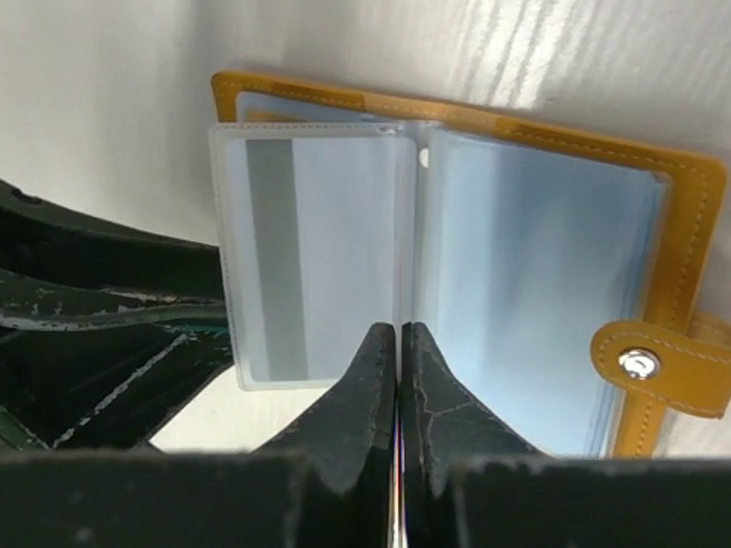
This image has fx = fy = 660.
### how far away is the spot at pixel (x=307, y=69) from the camera in this shot
Report lengths in inches. A rough figure will do.
8

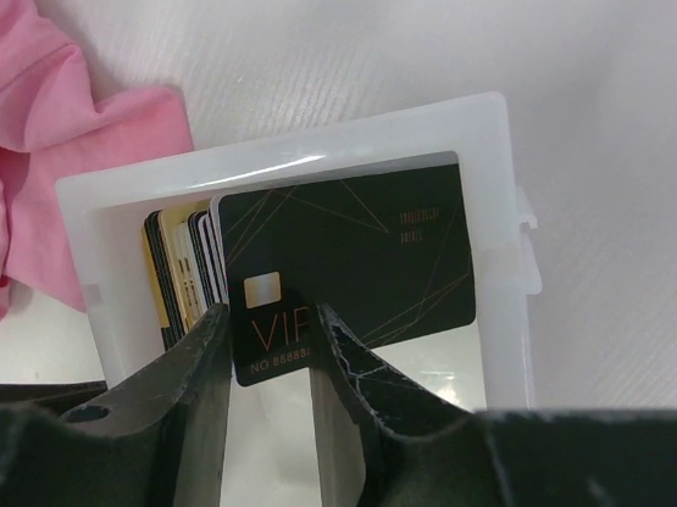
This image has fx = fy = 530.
### how far away is the spot at pixel (x=81, y=362) from the camera in this shot
Report lengths in inches. A rough figure will do.
10

